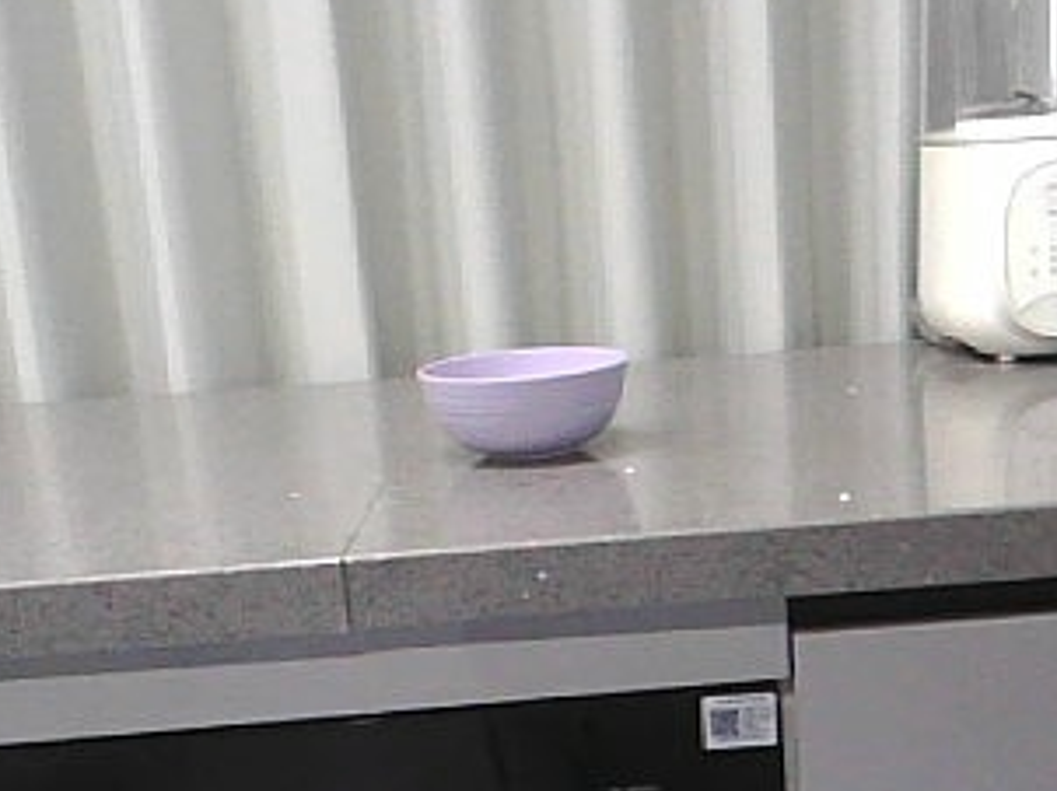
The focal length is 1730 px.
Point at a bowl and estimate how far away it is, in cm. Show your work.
Pixel: (537, 400)
Edge pixels: (428, 404), (617, 404)
Apparent size = 617 - 428 = 189 px
Actual size ≈ 11.6 cm
Depth = focal length × actual size / apparent size = 1730 × 11.6 / 189 = 106.2 cm
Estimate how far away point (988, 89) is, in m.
1.375
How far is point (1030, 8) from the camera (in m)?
1.314
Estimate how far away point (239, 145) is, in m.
1.463
